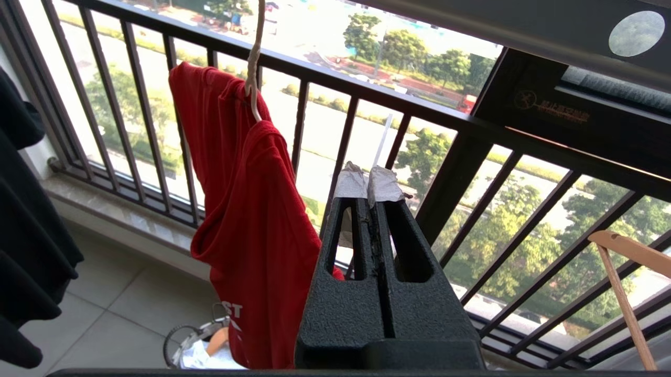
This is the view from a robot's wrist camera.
1. In the actual world, point x=65, y=359 is how far from point x=153, y=229 in feet? A rough figure will do.
2
2. How far does the camera sit from point x=120, y=179 in feet? A rough figure will do.
5
3. what is distance of point x=107, y=321 to the camera
In feet, please. A rough figure will do.
4
4. Camera-to-point x=153, y=229 range in feet? A rough figure will do.
4
5. Depth of point x=85, y=206 from the viewer in feet? A rough figure will do.
5
6. camera to point x=65, y=359 distance pls
In feet, please. A rough figure will do.
4
7. How far from the camera would you say point x=140, y=224 is in feet? A rough figure will do.
5
8. how far is it point x=147, y=363 to point x=85, y=206
In feet, please. A rough figure will do.
2
